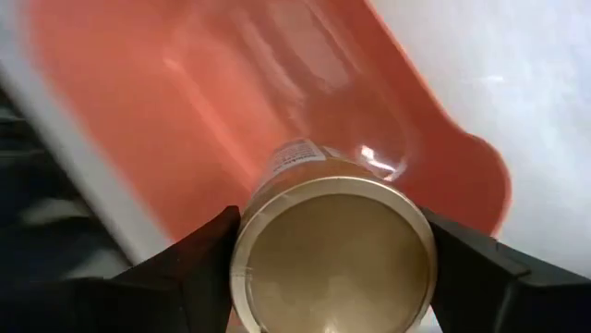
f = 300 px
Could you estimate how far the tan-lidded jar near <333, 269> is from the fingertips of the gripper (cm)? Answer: About 2.8 centimeters.
